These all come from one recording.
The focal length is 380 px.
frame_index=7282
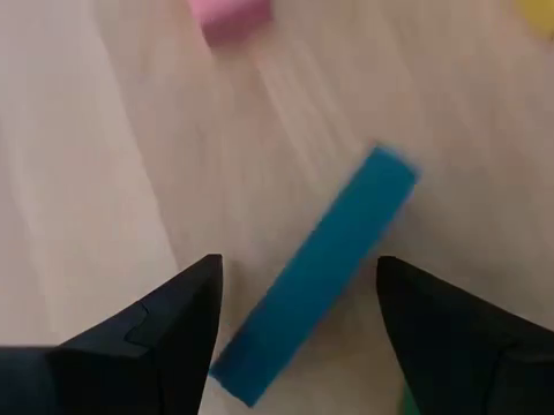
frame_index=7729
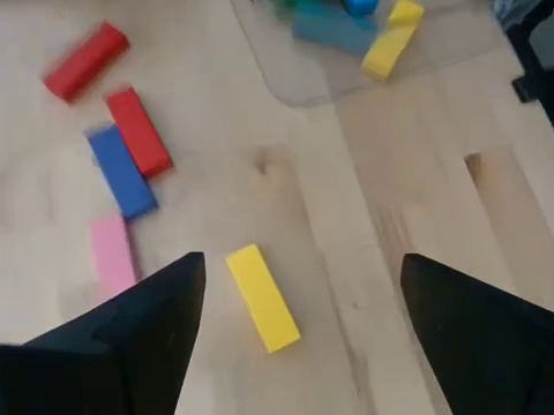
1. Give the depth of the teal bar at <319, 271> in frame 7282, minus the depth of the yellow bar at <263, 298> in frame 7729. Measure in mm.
-163 mm
